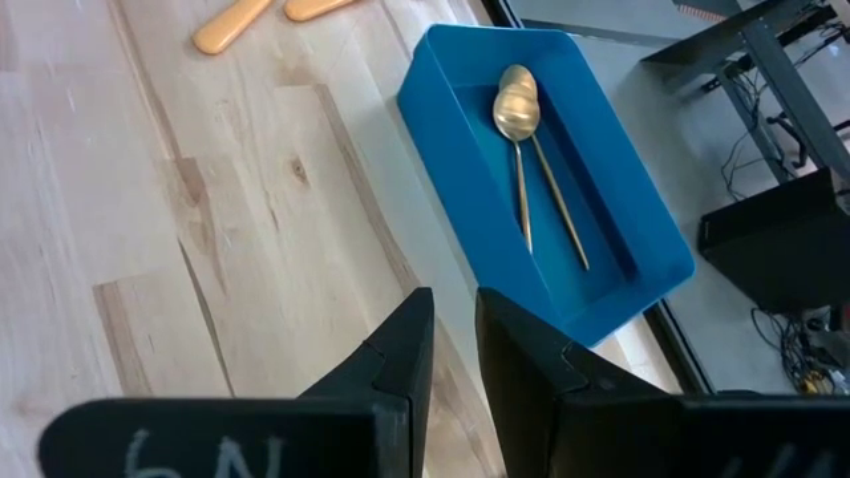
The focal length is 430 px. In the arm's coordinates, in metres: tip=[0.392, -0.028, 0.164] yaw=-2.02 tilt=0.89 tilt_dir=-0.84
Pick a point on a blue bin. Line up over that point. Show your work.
Blue bin: pixel (586, 300)
Going straight down, the gripper lands at: (315, 380)
Gap right in the image ≈ 0.236 m
Gap up in the image ≈ 0.080 m
Image right, in the arm's axes = (cos(yaw), sin(yaw)) = (cos(-2.02), sin(-2.02)) = (-0.434, -0.901)
Image up, in the arm's axes = (-sin(yaw), cos(yaw)) = (0.901, -0.434)
Move = gap right × image right + gap up × image up = 0.236 × (-0.434, -0.901) + 0.080 × (0.901, -0.434) = (-0.030, -0.247) m
Goal = tip + move = (0.392, -0.028) + (-0.030, -0.247) = (0.362, -0.275) m
Distance to move = √((-0.030)² + (-0.247)²) = 0.249 m
Lined up before moving (within 0.02 m)? 0.249 ≥ 0.02, so no
